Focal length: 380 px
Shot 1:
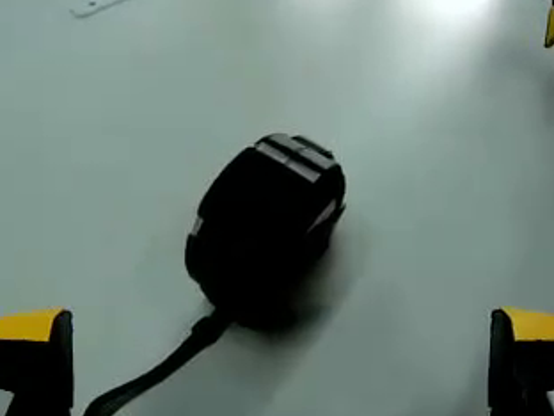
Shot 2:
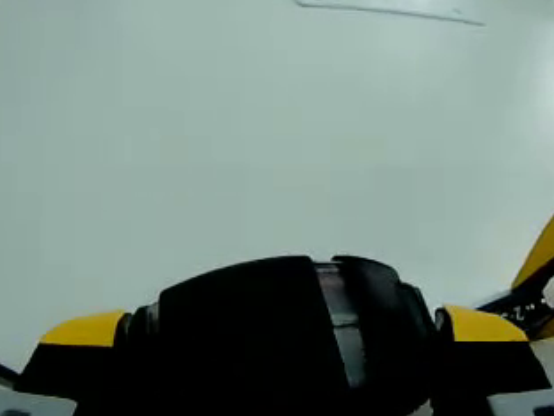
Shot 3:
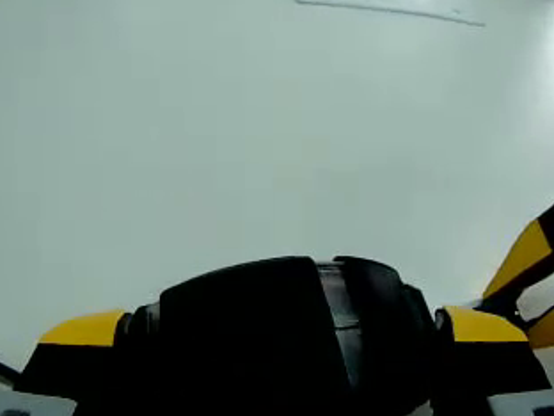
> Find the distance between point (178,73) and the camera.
approximately 27.4 centimeters
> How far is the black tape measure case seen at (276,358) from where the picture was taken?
approximately 7.1 centimeters
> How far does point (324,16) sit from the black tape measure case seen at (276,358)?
approximately 39.7 centimeters
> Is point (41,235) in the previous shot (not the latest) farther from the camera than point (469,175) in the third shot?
no
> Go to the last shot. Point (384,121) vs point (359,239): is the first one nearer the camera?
no
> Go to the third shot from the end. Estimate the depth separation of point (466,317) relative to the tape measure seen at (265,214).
approximately 6.0 centimeters
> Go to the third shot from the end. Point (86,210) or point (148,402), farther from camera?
point (86,210)
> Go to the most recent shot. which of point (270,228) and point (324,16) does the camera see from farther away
point (324,16)
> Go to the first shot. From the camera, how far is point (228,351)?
approximately 19.1 centimeters
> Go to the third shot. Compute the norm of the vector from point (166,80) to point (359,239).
approximately 18.3 centimeters
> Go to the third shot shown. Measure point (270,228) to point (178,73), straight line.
approximately 15.7 centimeters
